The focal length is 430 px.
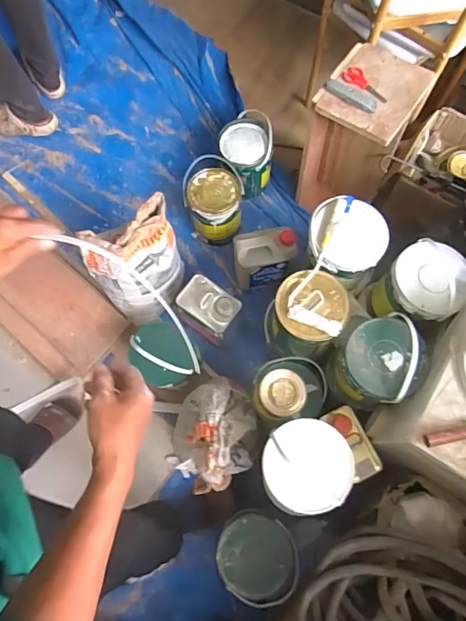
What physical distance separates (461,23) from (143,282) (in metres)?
1.06

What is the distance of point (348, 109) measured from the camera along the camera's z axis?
1097 millimetres

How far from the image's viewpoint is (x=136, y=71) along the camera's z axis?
1909 millimetres

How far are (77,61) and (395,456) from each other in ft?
7.22

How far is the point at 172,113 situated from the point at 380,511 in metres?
1.65

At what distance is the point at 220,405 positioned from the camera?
107.6 cm

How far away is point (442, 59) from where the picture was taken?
112.1 cm

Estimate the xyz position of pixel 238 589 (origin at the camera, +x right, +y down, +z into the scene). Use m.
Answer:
(0.015, 0.755, 1.173)

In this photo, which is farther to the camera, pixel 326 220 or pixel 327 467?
pixel 326 220

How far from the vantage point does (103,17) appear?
79.80 inches

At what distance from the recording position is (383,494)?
1054 millimetres

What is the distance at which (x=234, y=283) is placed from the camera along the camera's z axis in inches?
60.41

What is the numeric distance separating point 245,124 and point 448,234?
2.414 feet

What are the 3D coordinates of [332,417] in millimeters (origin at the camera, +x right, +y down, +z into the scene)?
(254, 272, 1101)

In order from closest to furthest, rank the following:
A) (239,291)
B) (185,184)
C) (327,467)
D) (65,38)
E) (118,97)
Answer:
(327,467)
(185,184)
(239,291)
(118,97)
(65,38)

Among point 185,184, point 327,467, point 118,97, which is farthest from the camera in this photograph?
point 118,97

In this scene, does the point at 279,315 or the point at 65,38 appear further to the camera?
the point at 65,38

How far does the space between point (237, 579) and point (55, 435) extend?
68.7cm

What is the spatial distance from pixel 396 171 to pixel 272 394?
813 mm

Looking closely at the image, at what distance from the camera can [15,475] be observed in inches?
22.84

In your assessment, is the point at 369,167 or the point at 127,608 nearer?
the point at 127,608

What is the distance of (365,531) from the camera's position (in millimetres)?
831

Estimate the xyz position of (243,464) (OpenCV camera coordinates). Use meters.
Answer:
(0.027, 0.390, 1.096)
